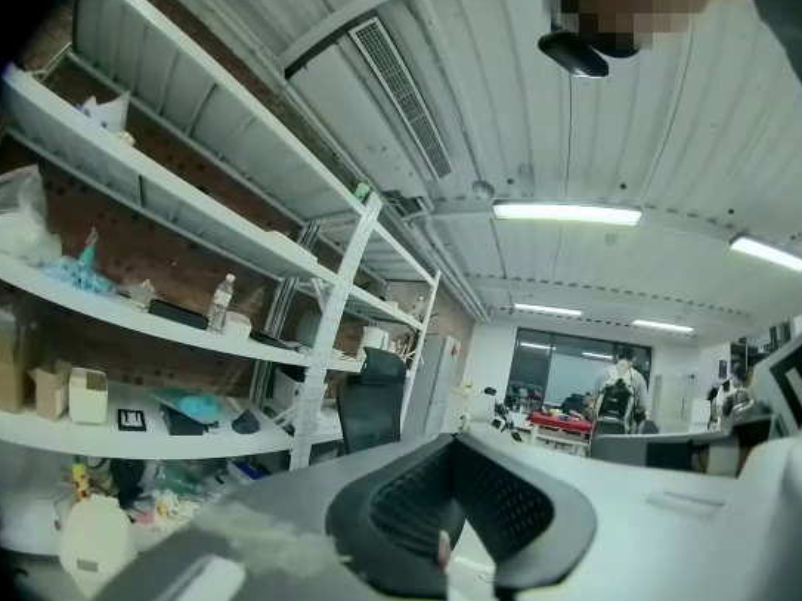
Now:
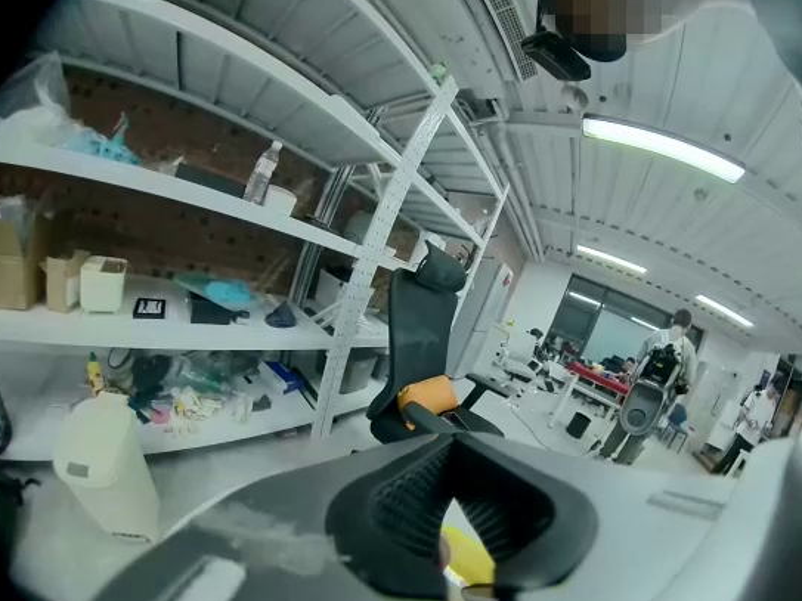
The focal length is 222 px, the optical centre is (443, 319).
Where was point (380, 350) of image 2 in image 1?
[339, 442]
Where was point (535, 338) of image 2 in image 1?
[492, 396]
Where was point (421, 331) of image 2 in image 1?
[372, 424]
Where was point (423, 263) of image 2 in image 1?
[364, 366]
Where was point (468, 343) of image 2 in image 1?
[428, 415]
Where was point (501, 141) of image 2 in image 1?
[429, 230]
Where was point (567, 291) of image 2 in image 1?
[518, 343]
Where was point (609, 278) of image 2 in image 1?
[552, 324]
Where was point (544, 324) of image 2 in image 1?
[502, 377]
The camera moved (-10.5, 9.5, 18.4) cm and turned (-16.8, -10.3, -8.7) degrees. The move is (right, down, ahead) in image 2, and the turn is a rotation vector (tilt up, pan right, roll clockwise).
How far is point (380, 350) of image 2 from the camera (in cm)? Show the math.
Match in image 1: (339, 442)
Lens distortion: too large to triangulate
Estimated depth ≈ 146.9 cm
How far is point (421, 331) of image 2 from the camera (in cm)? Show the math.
Match in image 1: (372, 424)
Lens distortion: too large to triangulate
Estimated depth ≈ 91.0 cm
